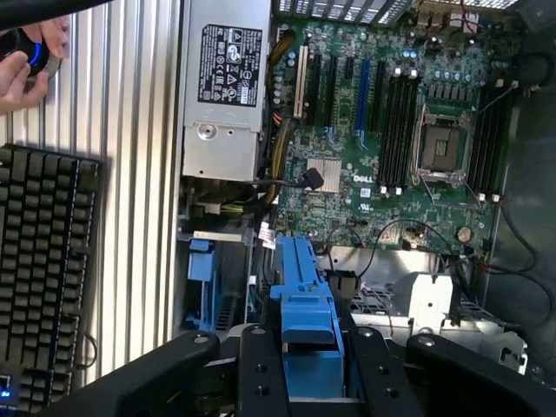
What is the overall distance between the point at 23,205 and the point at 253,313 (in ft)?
1.067

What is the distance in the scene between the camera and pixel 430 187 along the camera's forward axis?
464 mm

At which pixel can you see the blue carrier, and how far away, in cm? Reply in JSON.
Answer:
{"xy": [306, 304], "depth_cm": 12.2}

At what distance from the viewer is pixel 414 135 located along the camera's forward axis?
45.1cm

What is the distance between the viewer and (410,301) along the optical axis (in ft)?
1.312

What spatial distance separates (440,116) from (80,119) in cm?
47.8

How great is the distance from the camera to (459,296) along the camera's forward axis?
425 millimetres

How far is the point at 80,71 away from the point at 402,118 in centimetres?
42.6

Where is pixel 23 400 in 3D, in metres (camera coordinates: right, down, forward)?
(-0.352, 0.261, 0.470)

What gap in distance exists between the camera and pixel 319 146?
0.450m

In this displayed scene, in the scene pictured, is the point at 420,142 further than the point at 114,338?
No

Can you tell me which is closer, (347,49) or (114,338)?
(347,49)

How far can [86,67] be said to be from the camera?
0.442 meters

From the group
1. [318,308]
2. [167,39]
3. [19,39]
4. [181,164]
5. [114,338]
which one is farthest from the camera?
[114,338]

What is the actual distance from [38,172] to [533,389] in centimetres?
50.8

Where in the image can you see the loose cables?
(376,244)

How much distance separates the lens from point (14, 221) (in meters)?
0.431

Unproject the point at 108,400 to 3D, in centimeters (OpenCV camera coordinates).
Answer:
(-3.8, 4.2, 7.5)

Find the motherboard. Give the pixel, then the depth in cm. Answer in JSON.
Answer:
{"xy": [391, 130], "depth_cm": 44.9}

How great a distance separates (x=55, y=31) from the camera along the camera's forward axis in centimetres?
41.7
